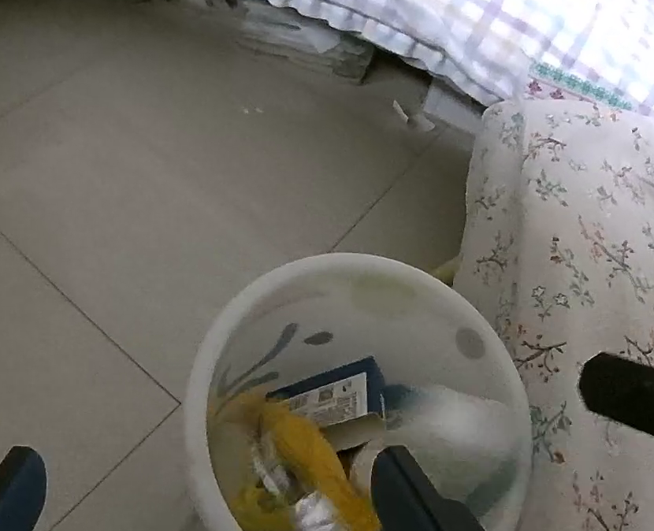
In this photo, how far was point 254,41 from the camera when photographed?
867 millimetres

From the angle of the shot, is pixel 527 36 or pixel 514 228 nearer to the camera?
pixel 514 228

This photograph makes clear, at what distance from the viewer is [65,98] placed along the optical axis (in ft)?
2.293

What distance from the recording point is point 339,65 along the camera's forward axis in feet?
2.888

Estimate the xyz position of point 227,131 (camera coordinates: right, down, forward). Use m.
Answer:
(-0.148, -0.211, 0.729)

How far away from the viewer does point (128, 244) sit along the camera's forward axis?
1.858 feet

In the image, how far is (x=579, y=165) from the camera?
37.1 cm

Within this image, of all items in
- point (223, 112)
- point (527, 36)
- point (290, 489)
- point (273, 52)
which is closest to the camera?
point (290, 489)

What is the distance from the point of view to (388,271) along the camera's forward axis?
26.2 cm

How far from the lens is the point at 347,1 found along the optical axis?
0.542m

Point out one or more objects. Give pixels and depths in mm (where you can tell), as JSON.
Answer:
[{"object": "wrapper", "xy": [310, 479]}, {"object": "blue carton", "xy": [333, 396], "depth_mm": 293}, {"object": "white bin", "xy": [353, 274], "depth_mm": 262}]

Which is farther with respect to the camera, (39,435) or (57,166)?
(57,166)

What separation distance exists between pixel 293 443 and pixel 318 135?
2.000ft

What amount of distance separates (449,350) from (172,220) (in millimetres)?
439

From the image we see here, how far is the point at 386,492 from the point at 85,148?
2.283 ft

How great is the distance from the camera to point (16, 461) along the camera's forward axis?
3.09 inches

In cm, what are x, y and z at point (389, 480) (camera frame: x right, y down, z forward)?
(1.5, 4.6, 9.8)

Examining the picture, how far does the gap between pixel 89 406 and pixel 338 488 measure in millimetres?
331
